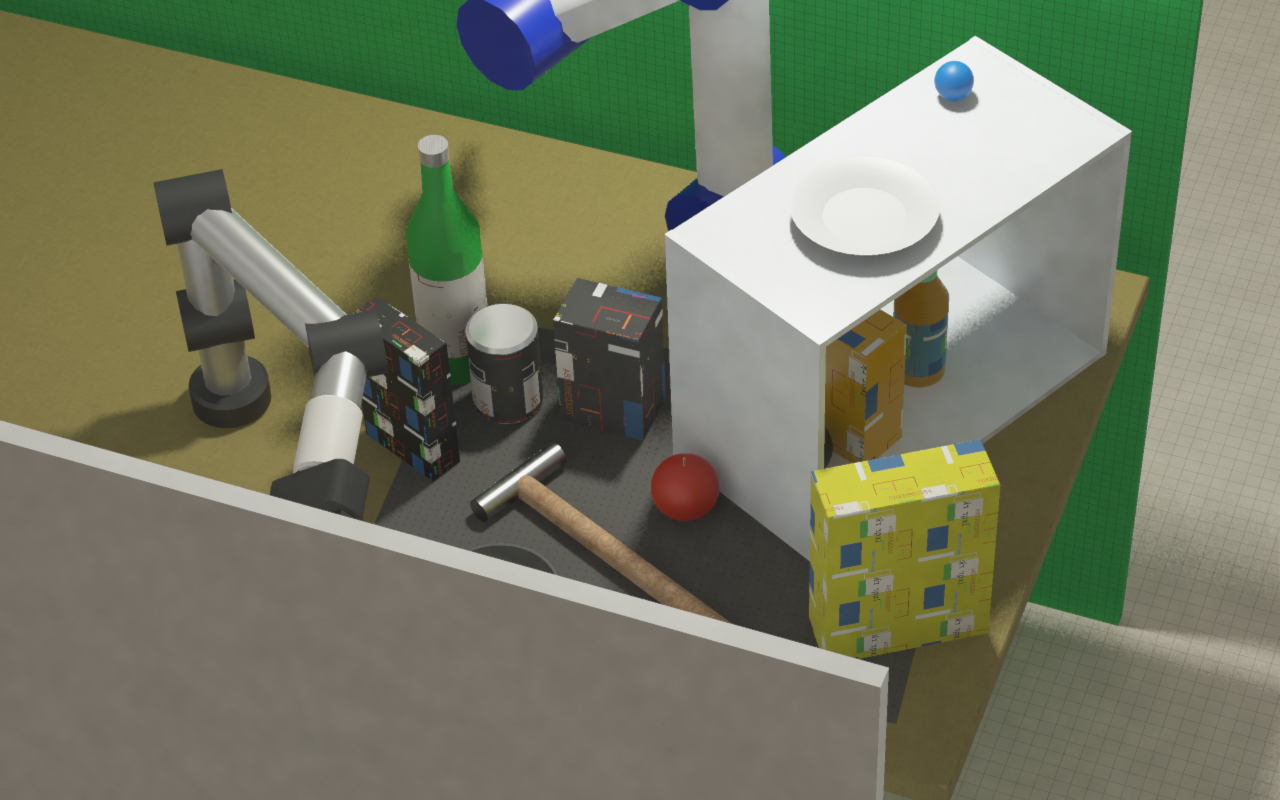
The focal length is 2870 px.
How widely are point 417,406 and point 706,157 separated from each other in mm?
403

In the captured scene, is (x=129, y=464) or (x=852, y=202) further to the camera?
(x=852, y=202)

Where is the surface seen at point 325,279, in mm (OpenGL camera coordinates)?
(-347, 133, -3163)

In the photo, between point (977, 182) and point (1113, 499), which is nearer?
point (977, 182)

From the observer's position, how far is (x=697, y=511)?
2861 mm

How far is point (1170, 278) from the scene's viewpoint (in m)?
4.025

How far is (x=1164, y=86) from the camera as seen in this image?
117.34 inches

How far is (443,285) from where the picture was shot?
2.938 m

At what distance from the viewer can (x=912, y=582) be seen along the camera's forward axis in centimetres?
269.7

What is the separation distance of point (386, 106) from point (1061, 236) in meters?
0.850

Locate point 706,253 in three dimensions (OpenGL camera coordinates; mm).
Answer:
(63, 139, -2718)

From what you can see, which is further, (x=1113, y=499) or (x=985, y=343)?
(x=1113, y=499)

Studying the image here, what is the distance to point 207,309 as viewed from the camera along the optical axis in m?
2.905

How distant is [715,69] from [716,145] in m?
0.100

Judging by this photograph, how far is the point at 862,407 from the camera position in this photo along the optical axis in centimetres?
285.9

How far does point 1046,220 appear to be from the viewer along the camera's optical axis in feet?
9.795

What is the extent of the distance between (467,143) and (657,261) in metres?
0.302
